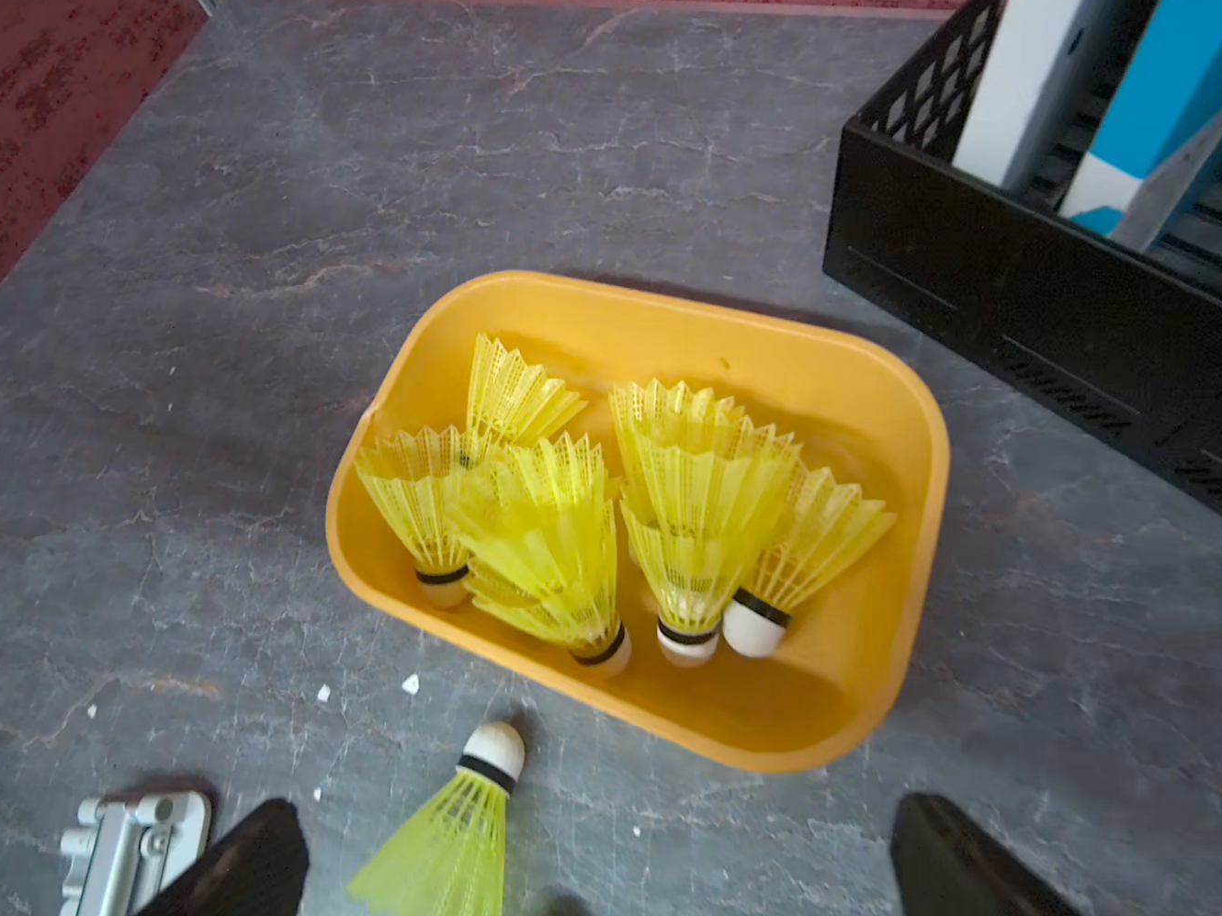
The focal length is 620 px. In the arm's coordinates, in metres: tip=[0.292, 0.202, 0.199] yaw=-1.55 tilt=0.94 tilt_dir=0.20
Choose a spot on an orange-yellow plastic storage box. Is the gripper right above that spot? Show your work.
Orange-yellow plastic storage box: pixel (782, 713)
Where the gripper would land: (702, 820)
Error right in the picture ≈ 0.037 m
Error up in the picture ≈ 0.038 m
Picture right, in the arm's axes = (cos(yaw), sin(yaw)) = (cos(-1.55), sin(-1.55)) = (0.021, -1.000)
Picture up, in the arm's axes = (-sin(yaw), cos(yaw)) = (1.000, 0.021)
Move = error right × picture right + error up × picture up = 0.037 × (0.021, -1.000) + 0.038 × (1.000, 0.021) = (0.039, -0.036) m
Target = tip + move = (0.292, 0.202) + (0.039, -0.036) = (0.331, 0.166) m
Distance to move = √(0.039² + (-0.036)²) = 0.053 m
Lined up (within 0.02 m)? 0.053 ≥ 0.02, so no
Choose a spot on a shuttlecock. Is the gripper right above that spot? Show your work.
Shuttlecock: pixel (433, 877)
Where the gripper would land: (702, 820)
Error right in the picture ≈ -0.098 m
Error up in the picture ≈ -0.019 m
Picture right, in the arm's axes = (cos(yaw), sin(yaw)) = (cos(-1.55), sin(-1.55)) = (0.021, -1.000)
Picture up, in the arm's axes = (-sin(yaw), cos(yaw)) = (1.000, 0.021)
Move = error right × picture right + error up × picture up = -0.098 × (0.021, -1.000) + (-0.019) × (1.000, 0.021) = (-0.021, 0.098) m
Target = tip + move = (0.292, 0.202) + (-0.021, 0.098) = (0.271, 0.300) m
Distance to move = √((-0.021)² + 0.098²) = 0.100 m
Lined up (within 0.02 m)? 0.100 ≥ 0.02, so no
